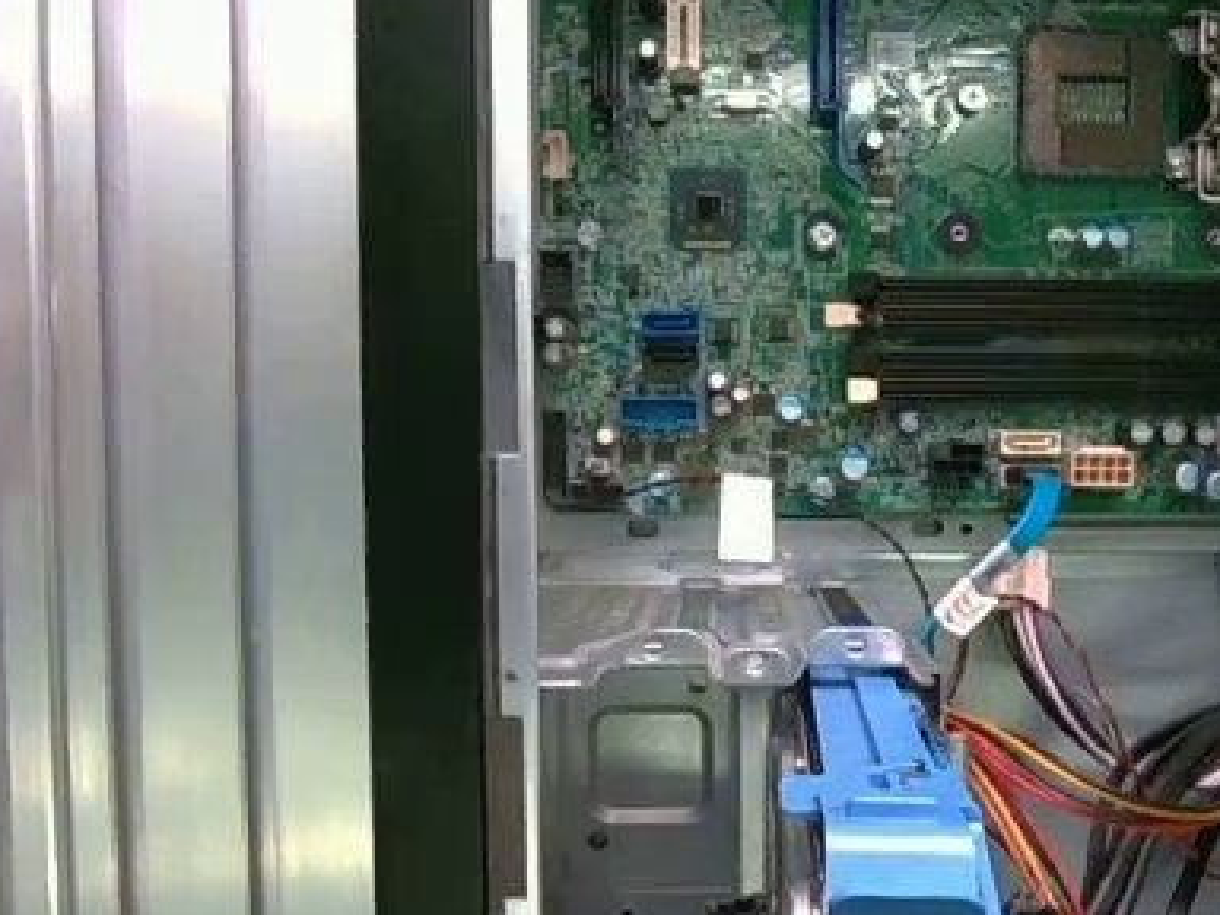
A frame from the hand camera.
1. Is the chip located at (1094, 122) too wide for a parallel gripper with a 0.03 meters stroke?
Yes
2. To bring the motherboard located at (884, 255) to the chip, is the motion to the right or to the left in the image?
Right
